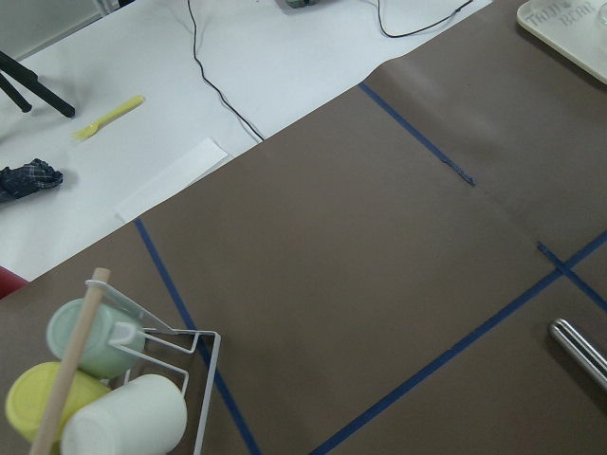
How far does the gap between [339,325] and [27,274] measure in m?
0.559

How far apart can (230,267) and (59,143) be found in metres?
0.550

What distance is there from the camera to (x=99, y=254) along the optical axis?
623 millimetres

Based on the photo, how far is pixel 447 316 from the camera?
51.0cm

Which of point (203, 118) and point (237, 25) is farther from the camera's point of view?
point (237, 25)

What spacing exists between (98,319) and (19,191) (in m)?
0.552

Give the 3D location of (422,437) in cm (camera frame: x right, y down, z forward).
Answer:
(12.3, 21.5, 45.6)

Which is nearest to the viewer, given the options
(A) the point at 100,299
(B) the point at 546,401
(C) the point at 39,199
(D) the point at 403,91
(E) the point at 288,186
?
(A) the point at 100,299

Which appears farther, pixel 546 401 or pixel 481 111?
pixel 481 111

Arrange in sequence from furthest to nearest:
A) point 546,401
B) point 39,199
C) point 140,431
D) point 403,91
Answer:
point 39,199
point 403,91
point 546,401
point 140,431

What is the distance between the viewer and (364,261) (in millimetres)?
558

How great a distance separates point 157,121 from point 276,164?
356 mm

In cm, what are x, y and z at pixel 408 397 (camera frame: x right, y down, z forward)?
(11.2, 18.1, 47.6)

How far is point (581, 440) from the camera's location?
17.06 inches

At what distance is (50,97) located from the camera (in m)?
0.918

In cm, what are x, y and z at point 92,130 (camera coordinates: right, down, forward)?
(-42.8, -20.2, 89.2)

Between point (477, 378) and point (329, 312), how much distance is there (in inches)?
6.98

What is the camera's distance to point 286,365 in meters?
0.512

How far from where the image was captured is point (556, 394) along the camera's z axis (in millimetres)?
455

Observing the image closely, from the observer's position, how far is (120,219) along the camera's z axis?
772 millimetres

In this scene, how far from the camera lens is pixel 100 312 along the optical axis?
403mm

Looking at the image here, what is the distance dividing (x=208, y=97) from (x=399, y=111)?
1.361 ft

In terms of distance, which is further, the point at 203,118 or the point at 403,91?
the point at 203,118
